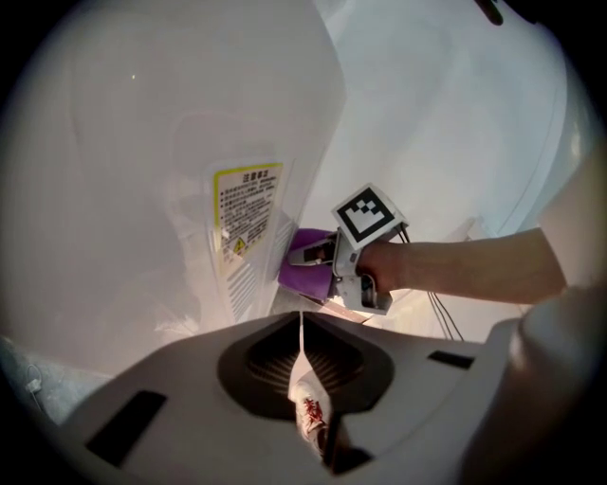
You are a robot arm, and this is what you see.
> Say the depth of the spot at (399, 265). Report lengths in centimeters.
15.4 centimeters
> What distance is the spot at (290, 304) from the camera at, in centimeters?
77.3 centimeters
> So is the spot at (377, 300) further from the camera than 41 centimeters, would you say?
No
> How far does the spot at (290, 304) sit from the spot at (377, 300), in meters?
0.675 meters
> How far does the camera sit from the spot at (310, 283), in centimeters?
24.3 centimeters
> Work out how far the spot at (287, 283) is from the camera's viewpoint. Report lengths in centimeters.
26.7 centimeters
